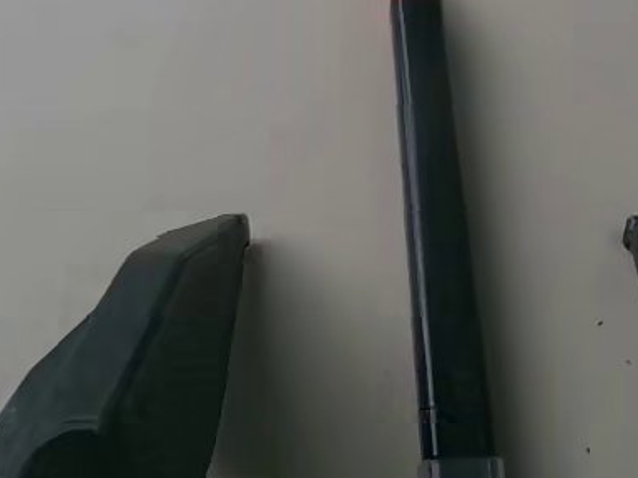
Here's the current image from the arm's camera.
3D dist the point at (191, 173) to the point at (522, 32) (centimetres):
6.6
the point at (522, 32) camera distance (centimetres):
11.8
camera-nearest of the point at (220, 357) and the point at (274, 150):
point at (220, 357)
direct distance the point at (559, 58)–the point at (314, 243) (centimetres):
5.7
the point at (191, 173) distance from viewpoint (centimetres):
11.0
measured distance the point at (220, 357) to the point at (274, 150) (centimetres):
3.9
